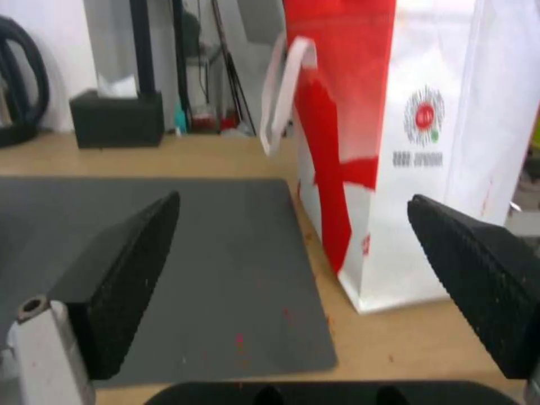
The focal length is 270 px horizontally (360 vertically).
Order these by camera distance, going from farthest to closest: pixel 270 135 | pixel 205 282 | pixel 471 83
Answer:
pixel 270 135 > pixel 205 282 > pixel 471 83

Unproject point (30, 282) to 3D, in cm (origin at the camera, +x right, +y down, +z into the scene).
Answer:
(-31.1, 7.7, 35.3)

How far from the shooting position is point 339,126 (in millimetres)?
311

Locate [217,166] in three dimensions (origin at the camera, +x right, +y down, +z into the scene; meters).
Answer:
(-0.132, -0.068, 0.684)

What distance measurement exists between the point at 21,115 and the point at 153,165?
1.205 ft

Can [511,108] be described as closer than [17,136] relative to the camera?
Yes

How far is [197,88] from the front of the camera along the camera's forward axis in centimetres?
186.3

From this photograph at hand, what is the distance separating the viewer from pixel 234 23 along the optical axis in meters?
2.713

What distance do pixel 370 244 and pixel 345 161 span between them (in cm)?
7.9

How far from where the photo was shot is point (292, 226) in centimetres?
49.1

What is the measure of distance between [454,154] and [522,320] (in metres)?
0.268

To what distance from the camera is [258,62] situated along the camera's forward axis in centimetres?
289.9

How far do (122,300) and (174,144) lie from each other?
75.8cm

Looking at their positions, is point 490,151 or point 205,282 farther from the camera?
point 205,282

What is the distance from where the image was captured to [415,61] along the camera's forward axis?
0.869 ft

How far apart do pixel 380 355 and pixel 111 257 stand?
305mm

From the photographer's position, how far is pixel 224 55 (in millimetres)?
2757

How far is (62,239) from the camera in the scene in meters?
0.424

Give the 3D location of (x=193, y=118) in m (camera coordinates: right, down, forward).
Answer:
(-0.370, -0.303, 1.324)

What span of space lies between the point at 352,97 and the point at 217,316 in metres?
0.246

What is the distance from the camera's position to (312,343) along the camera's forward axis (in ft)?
1.022

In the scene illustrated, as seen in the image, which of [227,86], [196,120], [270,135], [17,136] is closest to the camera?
[270,135]

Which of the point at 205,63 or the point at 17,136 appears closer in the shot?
the point at 17,136
